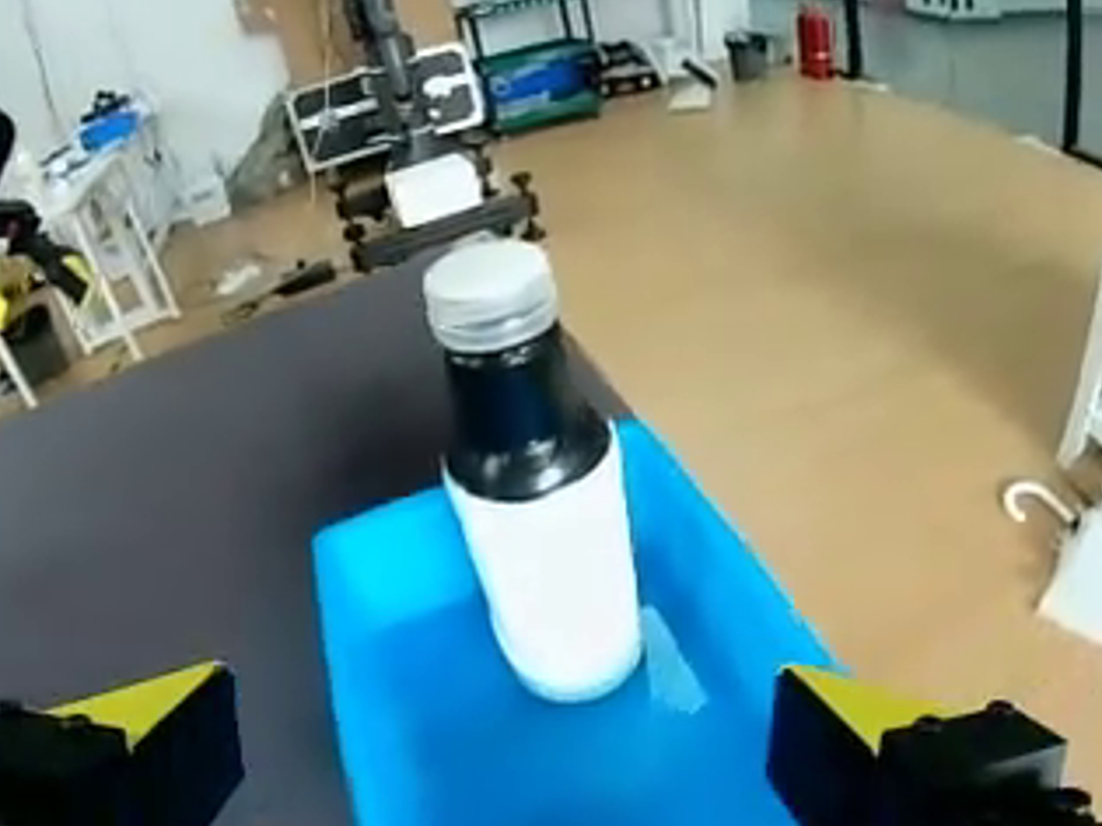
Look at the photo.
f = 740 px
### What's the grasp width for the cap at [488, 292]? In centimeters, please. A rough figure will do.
4 centimeters.

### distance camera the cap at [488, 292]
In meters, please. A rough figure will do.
0.22 meters.

